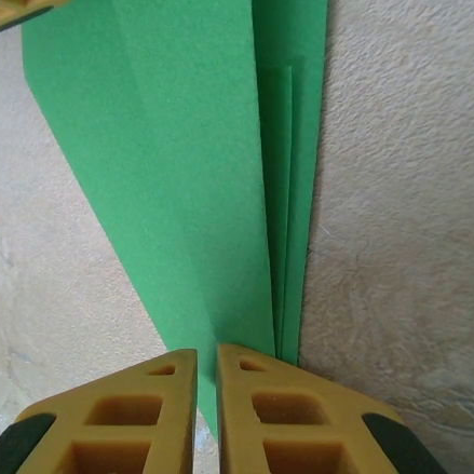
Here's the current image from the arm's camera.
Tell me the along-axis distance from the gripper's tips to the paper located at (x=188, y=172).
approx. 1.0 cm
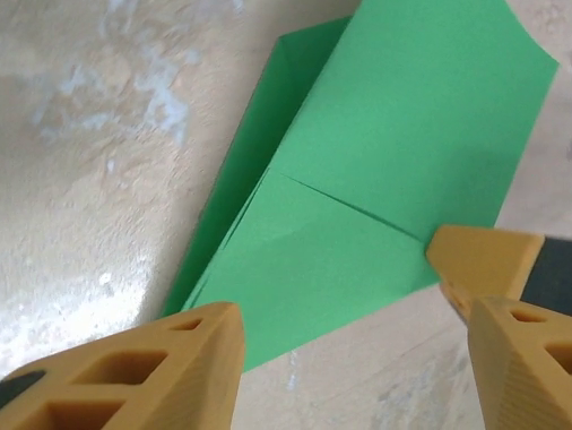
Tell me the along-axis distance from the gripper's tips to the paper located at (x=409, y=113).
approx. 8.3 cm
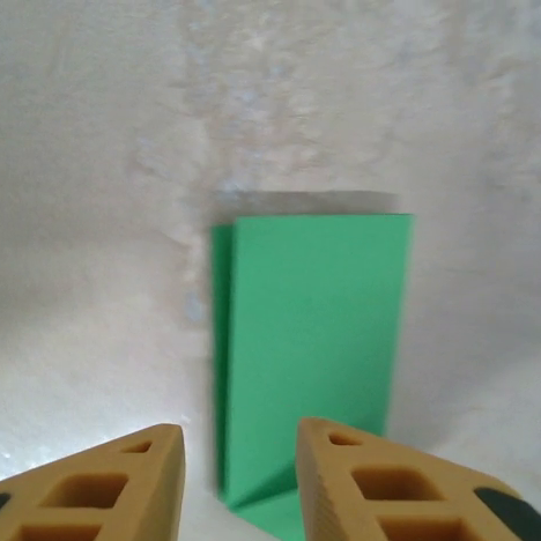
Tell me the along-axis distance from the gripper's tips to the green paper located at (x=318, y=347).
approx. 8.1 cm
